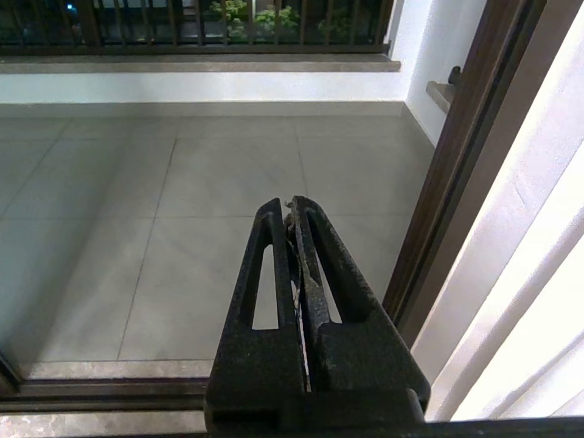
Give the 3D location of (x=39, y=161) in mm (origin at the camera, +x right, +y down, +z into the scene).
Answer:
(-1086, -248, 1579)

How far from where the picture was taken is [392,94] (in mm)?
2007

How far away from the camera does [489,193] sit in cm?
51.1

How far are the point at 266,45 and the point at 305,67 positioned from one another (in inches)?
8.89

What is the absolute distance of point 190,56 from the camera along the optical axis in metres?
1.848

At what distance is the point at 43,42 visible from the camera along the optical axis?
1.783 m

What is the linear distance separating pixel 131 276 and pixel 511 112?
1118 mm

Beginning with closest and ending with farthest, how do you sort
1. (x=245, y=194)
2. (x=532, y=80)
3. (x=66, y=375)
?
(x=532, y=80) → (x=66, y=375) → (x=245, y=194)

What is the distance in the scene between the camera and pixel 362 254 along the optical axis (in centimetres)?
135.0

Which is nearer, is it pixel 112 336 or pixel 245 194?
pixel 112 336

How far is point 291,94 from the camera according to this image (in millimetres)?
1963

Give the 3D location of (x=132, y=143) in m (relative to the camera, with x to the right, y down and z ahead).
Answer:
(-0.720, -0.342, 1.705)

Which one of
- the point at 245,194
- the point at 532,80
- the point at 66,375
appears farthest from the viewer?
the point at 245,194

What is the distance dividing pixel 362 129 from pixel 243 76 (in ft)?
2.055

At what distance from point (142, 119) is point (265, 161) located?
2.206 ft

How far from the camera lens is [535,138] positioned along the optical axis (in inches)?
17.45

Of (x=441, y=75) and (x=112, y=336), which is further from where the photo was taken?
(x=441, y=75)

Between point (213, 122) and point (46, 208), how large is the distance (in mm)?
826

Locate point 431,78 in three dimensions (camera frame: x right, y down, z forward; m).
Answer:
(0.613, -0.625, 1.796)

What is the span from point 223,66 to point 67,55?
765mm

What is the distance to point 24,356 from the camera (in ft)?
3.331

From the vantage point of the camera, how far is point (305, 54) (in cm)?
191.3
